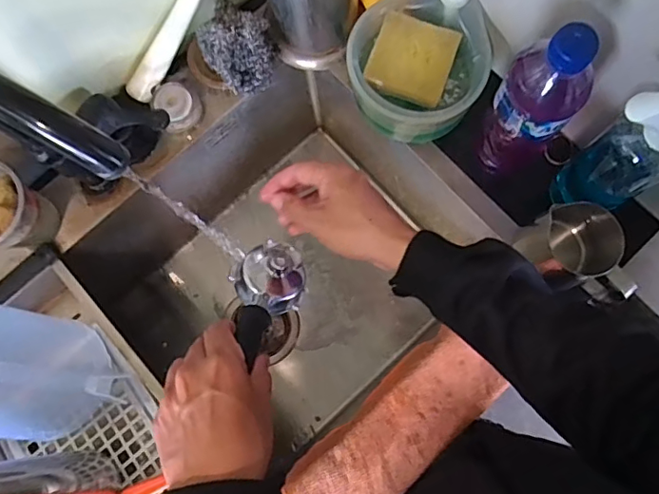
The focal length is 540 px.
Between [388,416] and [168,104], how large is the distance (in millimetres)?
406

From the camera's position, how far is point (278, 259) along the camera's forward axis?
0.533 meters

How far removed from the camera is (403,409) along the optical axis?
1.781 feet

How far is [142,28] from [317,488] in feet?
1.623

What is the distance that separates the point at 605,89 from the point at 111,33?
0.476 meters

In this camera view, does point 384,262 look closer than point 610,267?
Yes

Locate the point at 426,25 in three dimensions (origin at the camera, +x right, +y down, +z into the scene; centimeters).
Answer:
(9.7, -22.1, 52.8)

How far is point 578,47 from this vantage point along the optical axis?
1.184 ft

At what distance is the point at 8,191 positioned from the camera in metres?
0.523

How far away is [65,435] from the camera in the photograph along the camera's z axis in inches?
23.56

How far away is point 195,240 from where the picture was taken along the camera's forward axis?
2.585 ft

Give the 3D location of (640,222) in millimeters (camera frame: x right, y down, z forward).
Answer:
(344, -27, 578)

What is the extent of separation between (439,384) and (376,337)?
0.237 m

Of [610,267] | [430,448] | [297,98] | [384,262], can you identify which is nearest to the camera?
[384,262]

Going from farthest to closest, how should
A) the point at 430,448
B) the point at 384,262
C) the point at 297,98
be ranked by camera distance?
1. the point at 297,98
2. the point at 430,448
3. the point at 384,262

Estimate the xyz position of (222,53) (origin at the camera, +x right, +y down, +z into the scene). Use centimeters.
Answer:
(-11.0, -20.1, 56.1)

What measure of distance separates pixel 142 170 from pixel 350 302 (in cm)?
33.8

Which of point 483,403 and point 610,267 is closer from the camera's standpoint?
point 610,267

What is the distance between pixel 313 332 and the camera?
776mm

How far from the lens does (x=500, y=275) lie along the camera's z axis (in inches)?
15.43

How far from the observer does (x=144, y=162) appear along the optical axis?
610 mm

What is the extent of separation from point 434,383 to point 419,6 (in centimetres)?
38.0

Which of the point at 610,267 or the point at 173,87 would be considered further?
the point at 173,87
